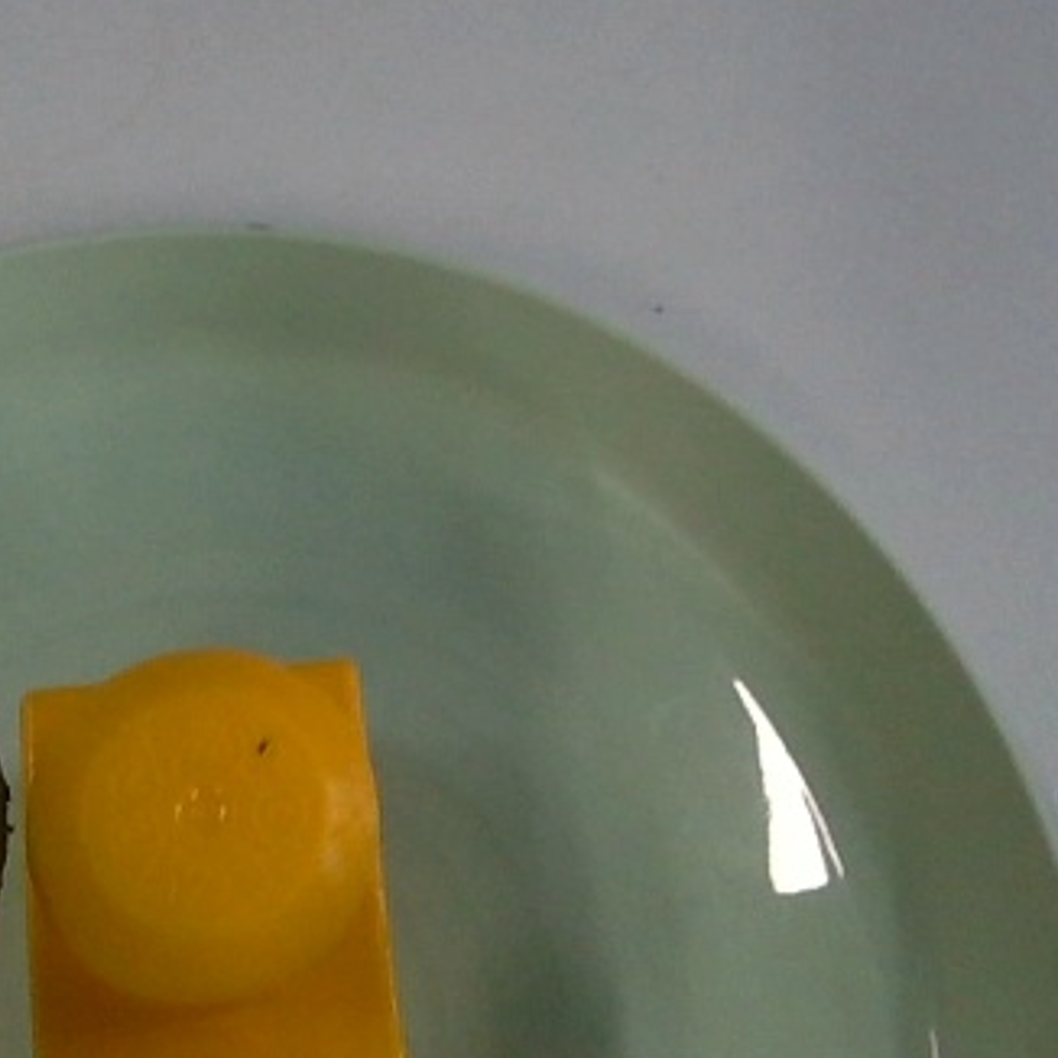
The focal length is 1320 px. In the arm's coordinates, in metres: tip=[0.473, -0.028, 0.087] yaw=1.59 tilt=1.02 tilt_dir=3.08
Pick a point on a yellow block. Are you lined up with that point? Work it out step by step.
Yellow block: pixel (212, 968)
Going straight down, the gripper lands at: (450, 932)
Offset right in the picture ≈ -0.024 m
Offset up in the picture ≈ -0.012 m
Picture right, in the arm's axes = (cos(yaw), sin(yaw)) = (cos(1.59), sin(1.59)) = (-0.019, 1.000)
Picture up, in the arm's axes = (-sin(yaw), cos(yaw)) = (-1.000, -0.019)
Move = offset right * picture right + offset up * picture up = -0.024 * (-0.019, 1.000) + (-0.012) * (-1.000, -0.019) = (0.012, -0.024) m
New position = tip + move = (0.473, -0.028) + (0.012, -0.024) = (0.485, -0.052) m
Length of the move = sqrt(0.012^2 + (-0.024)^2) = 0.027 m
Lined up (within 0.02 m)? 0.027 >= 0.02, so no
